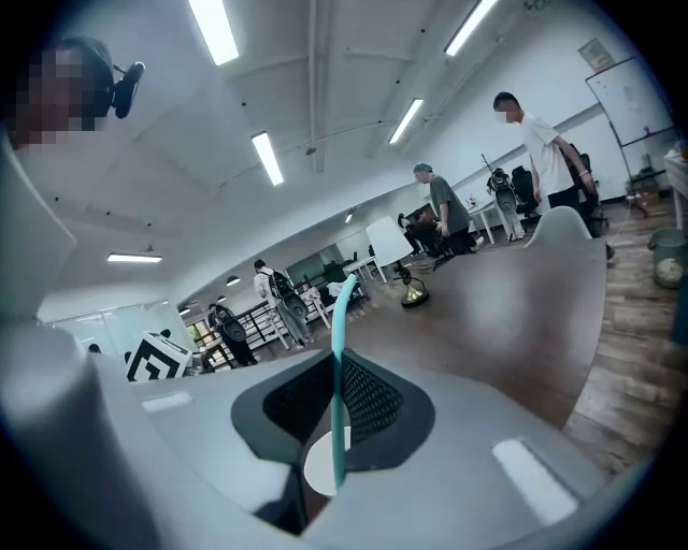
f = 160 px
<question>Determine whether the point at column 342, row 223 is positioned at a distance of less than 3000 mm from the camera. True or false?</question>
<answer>False</answer>
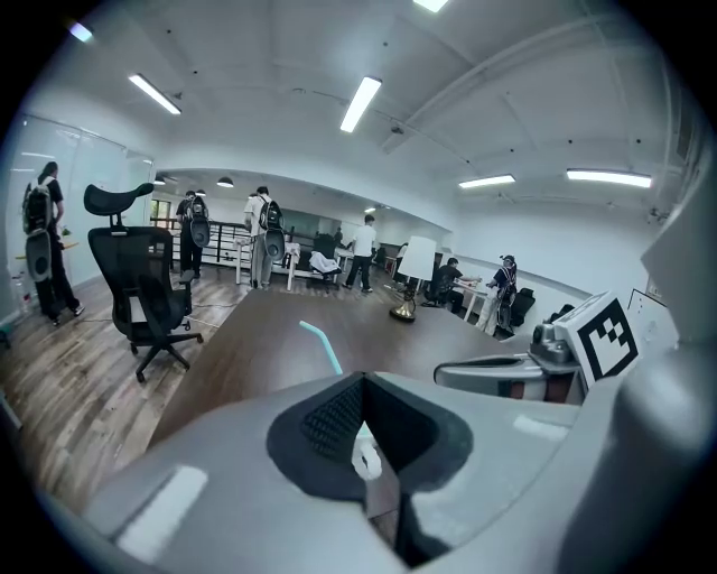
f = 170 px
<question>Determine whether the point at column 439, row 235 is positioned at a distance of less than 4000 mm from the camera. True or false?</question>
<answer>False</answer>
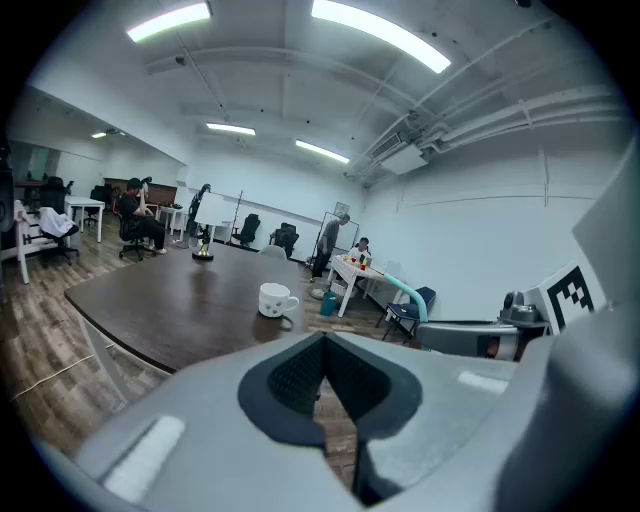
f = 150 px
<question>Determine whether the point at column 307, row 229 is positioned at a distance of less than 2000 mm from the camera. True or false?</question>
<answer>False</answer>
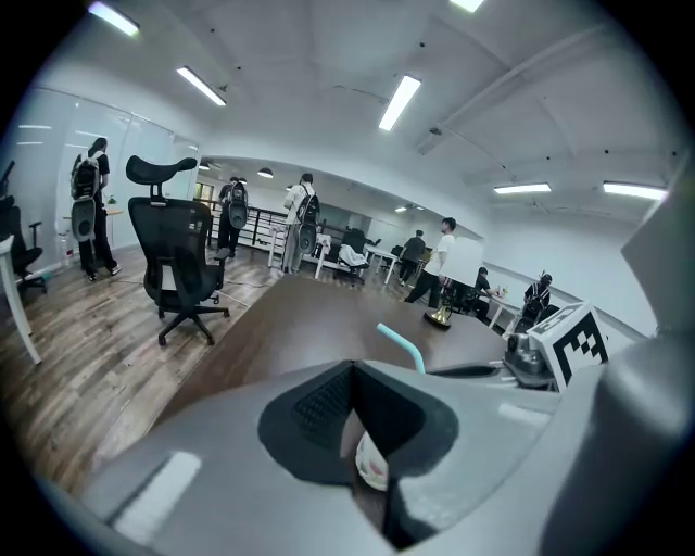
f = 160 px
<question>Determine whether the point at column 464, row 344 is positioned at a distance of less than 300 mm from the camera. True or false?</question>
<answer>False</answer>
